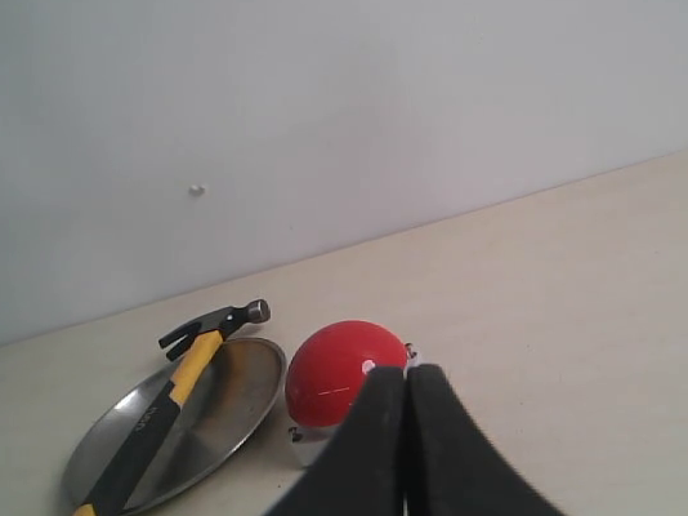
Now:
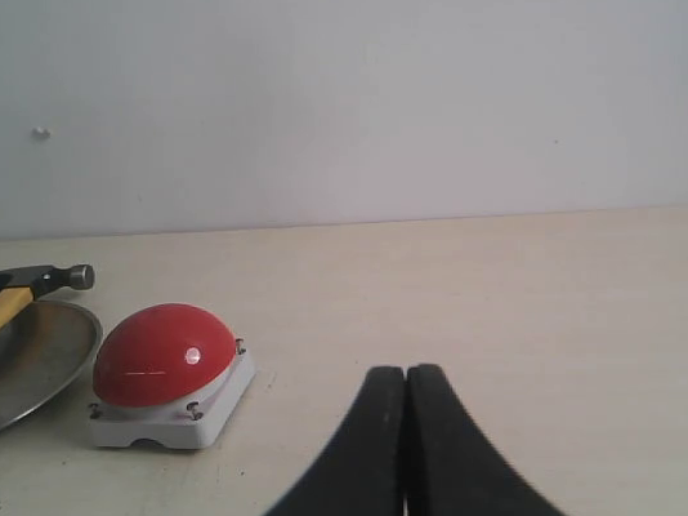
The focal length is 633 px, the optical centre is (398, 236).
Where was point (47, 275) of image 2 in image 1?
[229, 316]
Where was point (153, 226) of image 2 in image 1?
[309, 251]
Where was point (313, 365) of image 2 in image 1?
[486, 356]
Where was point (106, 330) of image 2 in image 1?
[289, 358]
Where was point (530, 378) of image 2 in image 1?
out of view
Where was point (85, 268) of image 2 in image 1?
[260, 303]
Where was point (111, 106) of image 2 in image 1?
[248, 150]
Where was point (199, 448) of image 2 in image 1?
hidden
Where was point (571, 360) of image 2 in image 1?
out of view
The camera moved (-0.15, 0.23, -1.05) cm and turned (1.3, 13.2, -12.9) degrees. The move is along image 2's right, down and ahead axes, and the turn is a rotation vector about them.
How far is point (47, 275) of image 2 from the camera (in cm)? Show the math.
Same point in image 1: (229, 316)
Lens distortion: small
Without the rotation = (229, 316) rotated by (-1.3, -13.2, 12.9) degrees = (42, 278)
Parallax in x = 42 - 47 = -5 px, too small to triangulate
Estimated depth ≈ 57.4 cm
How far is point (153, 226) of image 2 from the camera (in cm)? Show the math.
Same point in image 1: (309, 251)
Lens distortion: small
Without the rotation = (309, 251) rotated by (-1.3, -13.2, 12.9) degrees = (151, 228)
Parallax in x = 151 - 153 = -2 px, too small to triangulate
Estimated depth ≈ 73.9 cm
